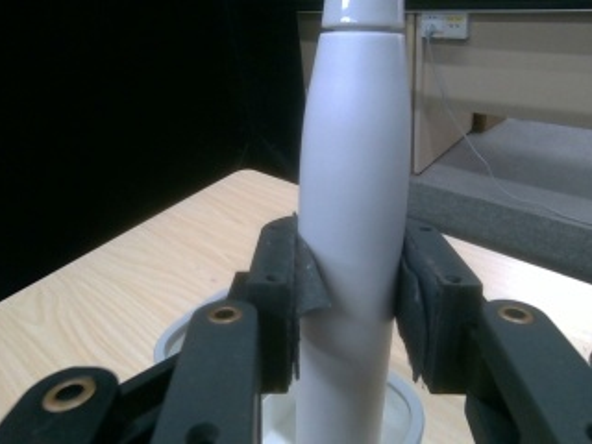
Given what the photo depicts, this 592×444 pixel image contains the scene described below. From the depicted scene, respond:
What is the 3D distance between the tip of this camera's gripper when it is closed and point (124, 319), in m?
0.364

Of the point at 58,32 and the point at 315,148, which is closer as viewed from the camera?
the point at 315,148

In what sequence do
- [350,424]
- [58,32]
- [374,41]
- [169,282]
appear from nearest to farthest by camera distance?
1. [374,41]
2. [350,424]
3. [169,282]
4. [58,32]

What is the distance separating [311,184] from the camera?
0.089 metres

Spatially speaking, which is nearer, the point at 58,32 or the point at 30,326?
the point at 30,326

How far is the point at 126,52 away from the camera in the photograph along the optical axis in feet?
3.130

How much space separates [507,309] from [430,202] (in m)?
1.610

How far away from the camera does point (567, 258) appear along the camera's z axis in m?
1.265

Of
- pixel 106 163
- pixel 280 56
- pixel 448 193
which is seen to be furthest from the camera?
pixel 448 193

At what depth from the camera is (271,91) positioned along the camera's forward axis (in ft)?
4.301

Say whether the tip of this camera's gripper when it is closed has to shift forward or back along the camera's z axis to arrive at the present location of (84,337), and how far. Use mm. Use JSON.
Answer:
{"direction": "forward", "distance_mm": 288}

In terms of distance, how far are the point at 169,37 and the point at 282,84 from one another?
16.42 inches

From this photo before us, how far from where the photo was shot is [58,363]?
14.87 inches

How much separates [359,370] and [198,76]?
1.142 metres

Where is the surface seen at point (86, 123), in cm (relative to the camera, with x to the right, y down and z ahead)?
(-47.8, -22.6, 92.8)

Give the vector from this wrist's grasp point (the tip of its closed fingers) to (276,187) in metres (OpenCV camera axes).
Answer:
(-0.040, -0.056, 0.475)

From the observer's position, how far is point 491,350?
0.205 feet

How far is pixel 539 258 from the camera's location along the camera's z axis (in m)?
1.282

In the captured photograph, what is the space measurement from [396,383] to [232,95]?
114.1cm

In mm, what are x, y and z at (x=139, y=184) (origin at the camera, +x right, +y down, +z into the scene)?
(-412, -101, 1075)

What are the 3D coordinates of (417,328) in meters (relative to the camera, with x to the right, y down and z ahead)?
(0.024, 0.021, 0.080)

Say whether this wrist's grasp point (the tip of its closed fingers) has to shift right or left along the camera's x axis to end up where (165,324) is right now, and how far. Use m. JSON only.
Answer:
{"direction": "left", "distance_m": 0.140}

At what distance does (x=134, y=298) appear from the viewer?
1.428ft

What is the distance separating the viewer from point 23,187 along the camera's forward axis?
869mm

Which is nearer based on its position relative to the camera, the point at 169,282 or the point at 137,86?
the point at 169,282

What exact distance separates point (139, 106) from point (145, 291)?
2.334 ft

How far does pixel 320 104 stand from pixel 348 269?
36 millimetres
